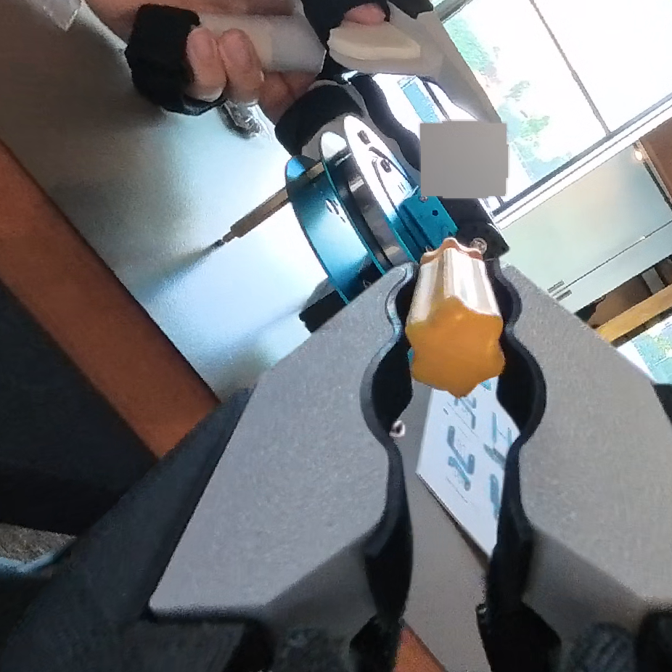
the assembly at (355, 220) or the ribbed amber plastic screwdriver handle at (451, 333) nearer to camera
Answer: ribbed amber plastic screwdriver handle
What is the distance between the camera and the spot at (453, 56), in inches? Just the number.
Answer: 10.1
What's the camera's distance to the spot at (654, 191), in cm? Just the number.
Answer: 283.1
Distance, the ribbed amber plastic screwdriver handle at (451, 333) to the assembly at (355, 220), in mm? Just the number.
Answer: 129
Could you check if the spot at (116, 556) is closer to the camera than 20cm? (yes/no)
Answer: yes
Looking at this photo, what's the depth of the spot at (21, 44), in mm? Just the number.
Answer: 233
